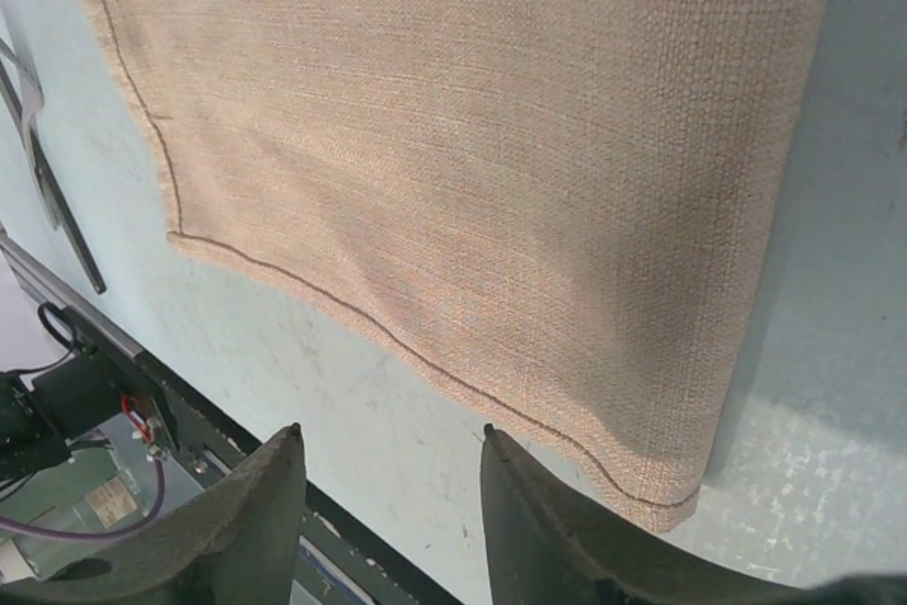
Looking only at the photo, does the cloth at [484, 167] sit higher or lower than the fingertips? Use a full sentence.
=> In the photo, the cloth at [484, 167] appears higher than the fingertips.
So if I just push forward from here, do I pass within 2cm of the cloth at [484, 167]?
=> No.
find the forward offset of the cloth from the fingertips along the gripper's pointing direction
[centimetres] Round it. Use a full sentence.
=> The forward distance from the fingertips along the gripper's axis to the cloth is 5cm.
